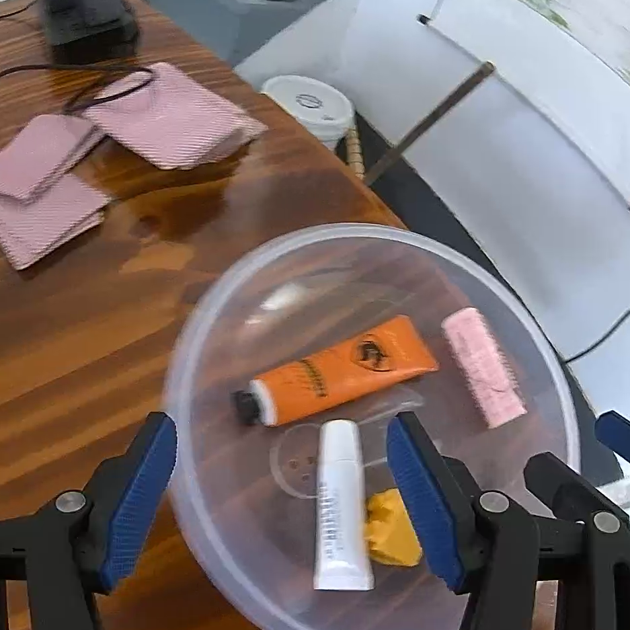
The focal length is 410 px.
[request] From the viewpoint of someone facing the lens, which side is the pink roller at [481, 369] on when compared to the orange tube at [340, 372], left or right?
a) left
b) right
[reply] a
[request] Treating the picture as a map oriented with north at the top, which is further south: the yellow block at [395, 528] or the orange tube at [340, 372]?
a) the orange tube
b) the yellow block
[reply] b
